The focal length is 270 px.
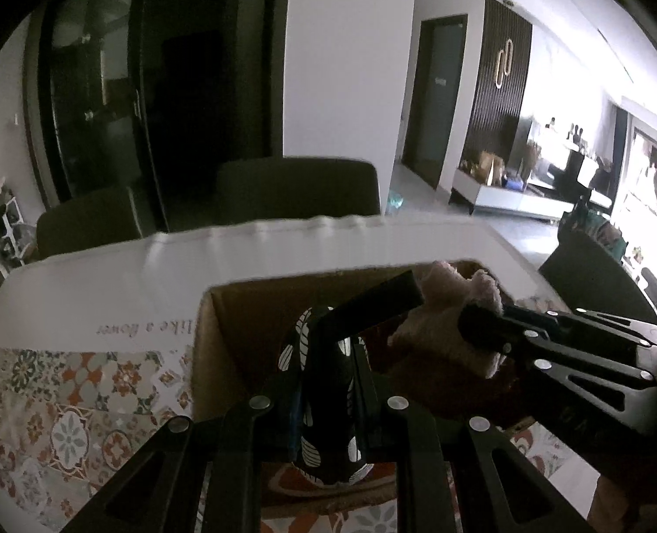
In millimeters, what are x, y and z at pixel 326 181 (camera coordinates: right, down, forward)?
(-3, -185, 563)

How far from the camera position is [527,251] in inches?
75.67

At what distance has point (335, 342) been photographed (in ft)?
0.286

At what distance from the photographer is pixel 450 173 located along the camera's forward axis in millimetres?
2440

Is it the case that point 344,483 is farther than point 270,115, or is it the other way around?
point 270,115

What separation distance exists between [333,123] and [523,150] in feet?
7.625

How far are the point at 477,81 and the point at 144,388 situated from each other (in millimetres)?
2832

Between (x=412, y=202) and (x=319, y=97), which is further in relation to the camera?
(x=412, y=202)

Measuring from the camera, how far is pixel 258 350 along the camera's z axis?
22.6 cm

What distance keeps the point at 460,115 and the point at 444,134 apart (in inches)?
17.33

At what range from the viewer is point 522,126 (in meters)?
2.023

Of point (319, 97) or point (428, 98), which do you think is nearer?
point (319, 97)

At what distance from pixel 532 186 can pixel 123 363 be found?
11.406 feet

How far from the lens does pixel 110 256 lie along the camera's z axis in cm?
43.7

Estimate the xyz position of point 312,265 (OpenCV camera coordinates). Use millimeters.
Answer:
(-26, -2, 449)

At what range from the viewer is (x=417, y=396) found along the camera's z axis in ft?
0.507

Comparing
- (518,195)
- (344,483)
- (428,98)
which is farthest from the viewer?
(428,98)

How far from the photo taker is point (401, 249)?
0.498 meters

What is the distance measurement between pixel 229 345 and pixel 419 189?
2.898 meters

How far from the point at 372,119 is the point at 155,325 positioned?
1295 millimetres

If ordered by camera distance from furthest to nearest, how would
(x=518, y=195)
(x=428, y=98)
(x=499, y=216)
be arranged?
1. (x=428, y=98)
2. (x=499, y=216)
3. (x=518, y=195)

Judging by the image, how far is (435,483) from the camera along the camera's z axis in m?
0.043

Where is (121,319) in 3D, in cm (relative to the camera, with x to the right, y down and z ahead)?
(-32.3, 7.6, 32.2)
